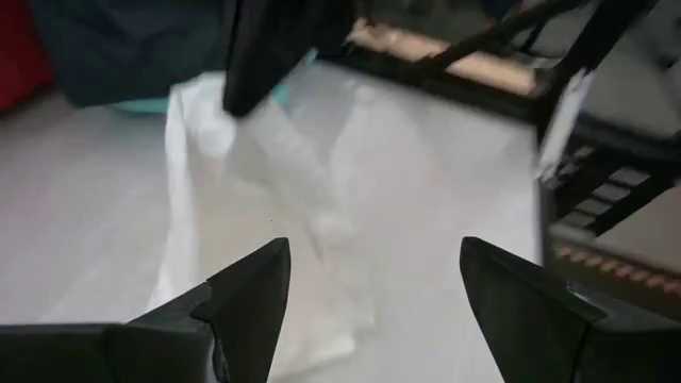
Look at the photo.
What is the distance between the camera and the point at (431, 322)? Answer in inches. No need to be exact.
around 14 in

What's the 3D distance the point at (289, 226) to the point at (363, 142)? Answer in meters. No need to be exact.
around 0.18 m

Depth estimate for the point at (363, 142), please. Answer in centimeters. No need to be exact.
around 50 cm

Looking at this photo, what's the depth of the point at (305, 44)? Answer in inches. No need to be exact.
around 6 in

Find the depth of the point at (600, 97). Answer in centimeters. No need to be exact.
around 246 cm

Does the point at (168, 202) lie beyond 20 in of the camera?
no

